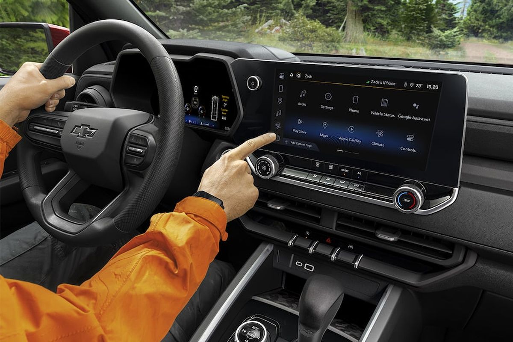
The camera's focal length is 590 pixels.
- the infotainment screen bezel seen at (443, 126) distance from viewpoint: 816 mm
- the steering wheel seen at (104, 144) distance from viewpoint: 944 mm
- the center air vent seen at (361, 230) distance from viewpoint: 958 mm
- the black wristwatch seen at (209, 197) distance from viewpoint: 841 mm
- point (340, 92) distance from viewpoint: 880 mm
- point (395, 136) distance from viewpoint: 855 mm
